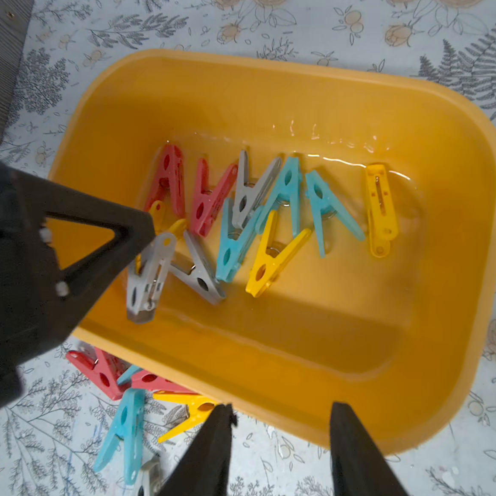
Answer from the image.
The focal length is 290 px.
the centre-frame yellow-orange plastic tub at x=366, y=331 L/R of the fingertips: Right
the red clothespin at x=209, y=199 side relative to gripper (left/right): Left
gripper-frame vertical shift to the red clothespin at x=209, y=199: 1.1 inches up
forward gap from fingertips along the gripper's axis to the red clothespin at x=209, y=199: 5.7 inches
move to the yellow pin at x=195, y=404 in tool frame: 2.3 inches left / 3.2 inches down / 2.7 inches forward
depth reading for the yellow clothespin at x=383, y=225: 7.3 inches
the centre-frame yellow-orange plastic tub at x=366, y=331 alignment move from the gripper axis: 2.1 inches right / 1.4 inches down
